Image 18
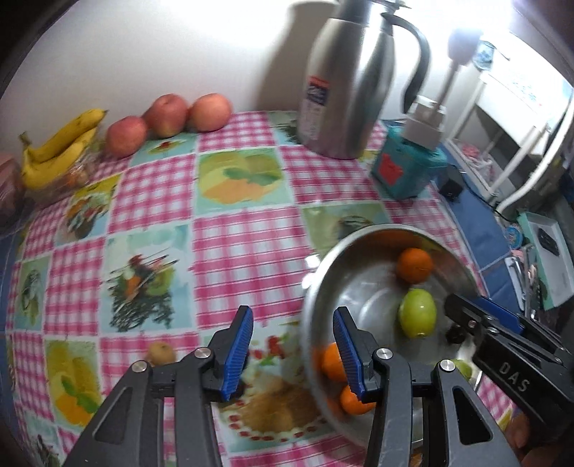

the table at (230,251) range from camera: 22 centimeters.
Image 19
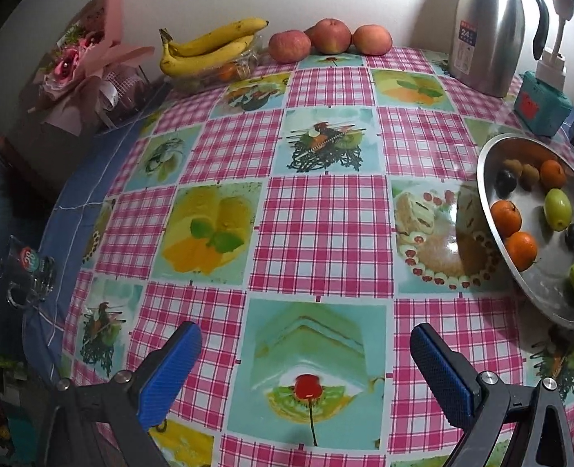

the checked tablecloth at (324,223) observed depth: 23 centimeters.
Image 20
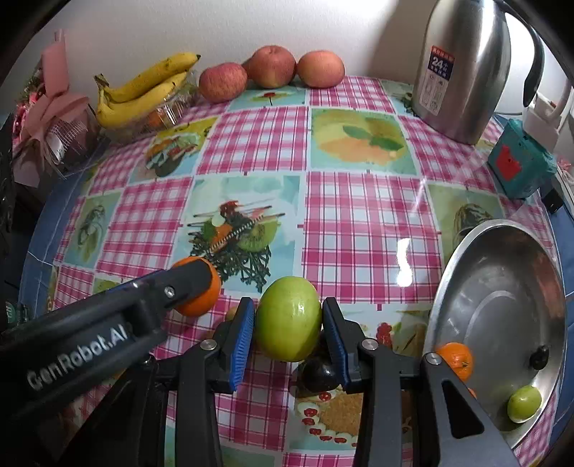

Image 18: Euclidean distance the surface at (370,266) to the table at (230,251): 15 centimeters.
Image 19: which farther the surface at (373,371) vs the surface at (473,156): The surface at (473,156).
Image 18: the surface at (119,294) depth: 18 centimeters.
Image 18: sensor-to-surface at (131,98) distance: 24 centimeters.
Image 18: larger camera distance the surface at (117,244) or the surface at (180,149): The surface at (180,149).
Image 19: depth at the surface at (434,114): 27 centimeters.
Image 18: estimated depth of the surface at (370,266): 23 centimeters.
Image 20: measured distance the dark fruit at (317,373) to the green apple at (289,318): 5 centimeters.
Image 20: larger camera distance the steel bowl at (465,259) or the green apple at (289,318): The steel bowl.
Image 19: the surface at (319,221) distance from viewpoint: 23 centimeters.
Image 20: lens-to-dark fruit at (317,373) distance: 12 centimeters.
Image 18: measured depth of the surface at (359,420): 15 centimeters.
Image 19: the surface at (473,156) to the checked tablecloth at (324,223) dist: 20 centimeters.
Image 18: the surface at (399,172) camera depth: 25 centimeters.
